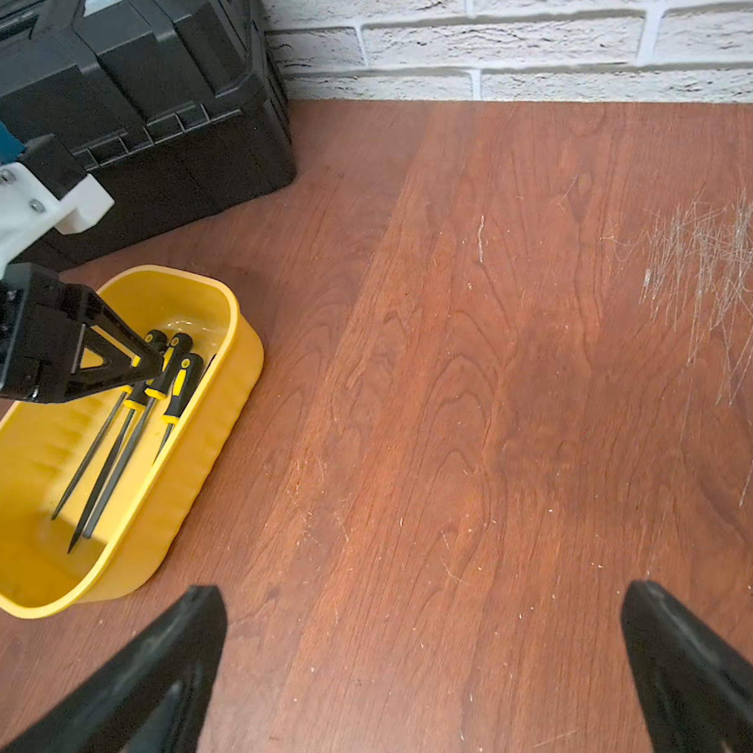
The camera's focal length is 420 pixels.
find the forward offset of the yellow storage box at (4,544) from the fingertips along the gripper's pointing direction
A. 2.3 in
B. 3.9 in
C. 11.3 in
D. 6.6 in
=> D
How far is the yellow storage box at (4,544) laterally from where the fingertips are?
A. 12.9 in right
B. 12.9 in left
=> B
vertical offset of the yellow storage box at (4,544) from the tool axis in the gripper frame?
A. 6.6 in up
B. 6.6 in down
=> B
